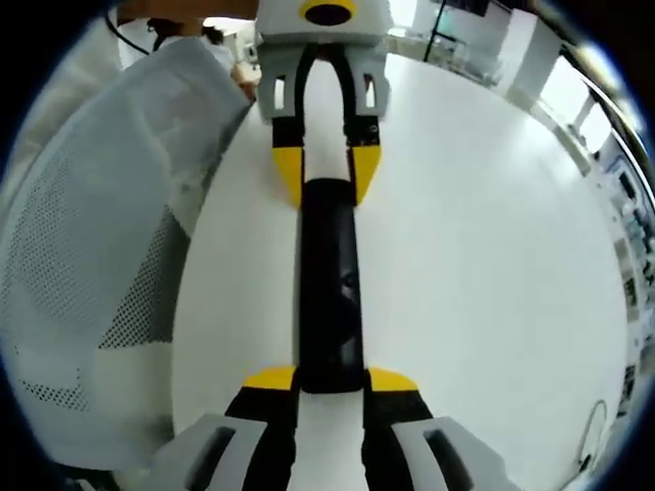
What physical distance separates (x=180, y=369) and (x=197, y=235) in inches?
4.18

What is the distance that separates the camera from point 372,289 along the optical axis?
148 millimetres

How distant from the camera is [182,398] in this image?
4.22 inches

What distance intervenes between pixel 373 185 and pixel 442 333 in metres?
0.14

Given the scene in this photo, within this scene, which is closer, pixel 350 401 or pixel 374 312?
pixel 350 401

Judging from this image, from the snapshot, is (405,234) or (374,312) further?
(405,234)

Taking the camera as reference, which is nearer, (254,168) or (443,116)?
(254,168)

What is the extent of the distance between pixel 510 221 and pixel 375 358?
217 millimetres

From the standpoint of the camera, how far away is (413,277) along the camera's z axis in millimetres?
153

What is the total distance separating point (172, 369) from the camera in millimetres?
113

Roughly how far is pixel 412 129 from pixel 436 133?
0.122 ft

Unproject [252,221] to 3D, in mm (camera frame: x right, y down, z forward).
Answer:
(-59, -30, 161)

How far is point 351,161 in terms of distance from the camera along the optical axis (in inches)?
5.56

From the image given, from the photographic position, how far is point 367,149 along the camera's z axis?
0.440 feet

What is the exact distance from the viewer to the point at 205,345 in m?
0.12

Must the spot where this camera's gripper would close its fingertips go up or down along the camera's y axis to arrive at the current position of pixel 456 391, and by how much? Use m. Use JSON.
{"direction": "down", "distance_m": 0.045}

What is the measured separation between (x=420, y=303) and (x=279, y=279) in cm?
10.1

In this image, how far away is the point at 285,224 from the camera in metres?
0.16

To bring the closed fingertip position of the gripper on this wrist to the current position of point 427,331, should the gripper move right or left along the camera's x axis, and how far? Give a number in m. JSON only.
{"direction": "right", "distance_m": 0.060}

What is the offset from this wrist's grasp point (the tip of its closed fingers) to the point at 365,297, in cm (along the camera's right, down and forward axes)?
(1.5, -3.0, 1.8)

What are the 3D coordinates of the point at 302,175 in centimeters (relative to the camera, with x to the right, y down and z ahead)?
(-1.8, -6.1, 14.7)

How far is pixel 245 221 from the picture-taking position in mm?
160

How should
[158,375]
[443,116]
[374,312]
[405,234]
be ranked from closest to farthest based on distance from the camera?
[374,312]
[405,234]
[443,116]
[158,375]

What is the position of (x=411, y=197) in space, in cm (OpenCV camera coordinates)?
(7.5, -5.6, 17.9)

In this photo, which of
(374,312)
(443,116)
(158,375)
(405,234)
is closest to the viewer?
(374,312)

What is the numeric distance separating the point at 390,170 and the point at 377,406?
0.19 m

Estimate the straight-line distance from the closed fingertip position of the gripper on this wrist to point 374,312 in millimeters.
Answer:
32
